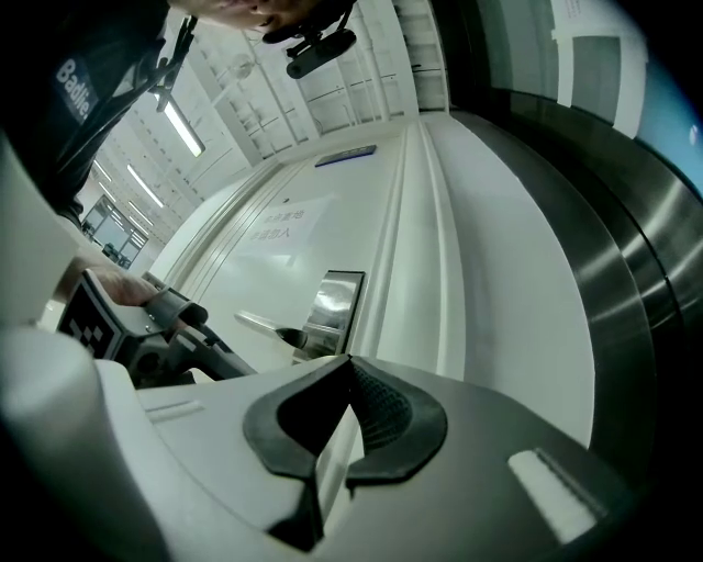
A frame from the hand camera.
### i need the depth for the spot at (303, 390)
6.5 cm

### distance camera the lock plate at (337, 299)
25.5 cm

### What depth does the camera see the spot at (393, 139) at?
66.0 cm

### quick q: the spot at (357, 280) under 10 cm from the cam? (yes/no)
no

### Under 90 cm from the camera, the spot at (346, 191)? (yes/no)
yes

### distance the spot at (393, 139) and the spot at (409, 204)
68.4 cm

